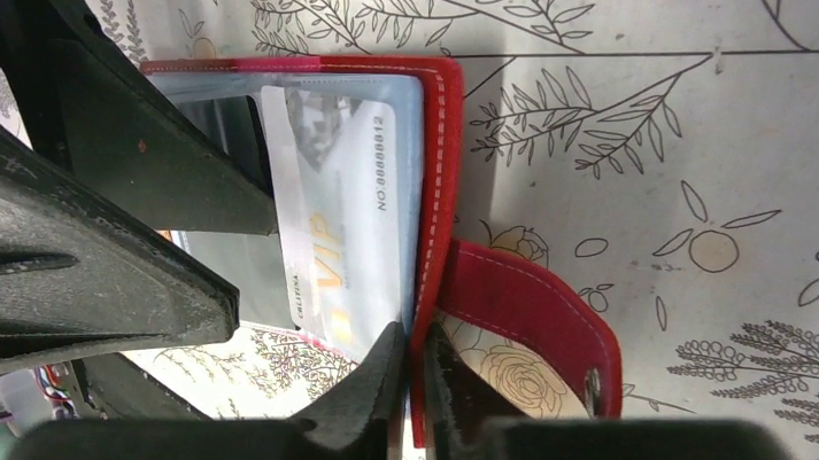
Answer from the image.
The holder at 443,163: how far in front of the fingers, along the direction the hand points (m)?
about 0.016 m
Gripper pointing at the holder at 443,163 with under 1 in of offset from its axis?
no
